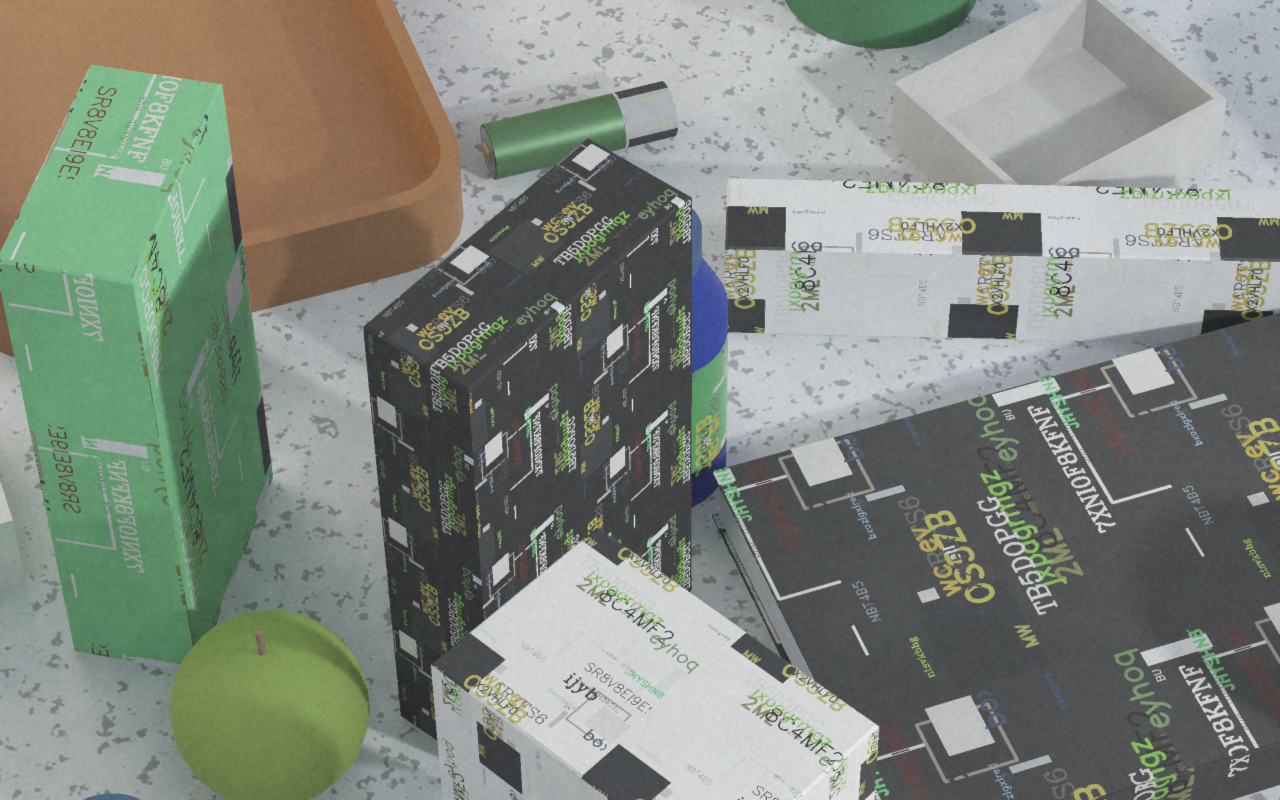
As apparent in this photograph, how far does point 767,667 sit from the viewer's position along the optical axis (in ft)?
3.176

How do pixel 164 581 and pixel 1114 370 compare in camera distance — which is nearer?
pixel 164 581

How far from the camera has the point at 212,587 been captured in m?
1.165

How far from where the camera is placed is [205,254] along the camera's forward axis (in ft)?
3.596

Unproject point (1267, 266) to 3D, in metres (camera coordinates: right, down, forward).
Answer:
(0.214, -0.046, 1.227)

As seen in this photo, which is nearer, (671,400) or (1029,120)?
(671,400)

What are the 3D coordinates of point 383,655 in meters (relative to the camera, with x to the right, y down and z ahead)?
(-0.083, 0.083, 1.169)

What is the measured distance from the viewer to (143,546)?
1120 millimetres

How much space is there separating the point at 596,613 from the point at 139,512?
0.629ft

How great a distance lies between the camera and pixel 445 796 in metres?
1.014

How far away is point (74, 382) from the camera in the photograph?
1.068 meters

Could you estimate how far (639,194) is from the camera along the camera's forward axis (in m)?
1.049

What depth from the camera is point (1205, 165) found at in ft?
4.318

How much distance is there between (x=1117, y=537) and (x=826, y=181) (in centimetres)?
17.2

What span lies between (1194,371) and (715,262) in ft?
0.589

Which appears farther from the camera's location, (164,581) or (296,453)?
(296,453)

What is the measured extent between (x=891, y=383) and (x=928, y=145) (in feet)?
0.345
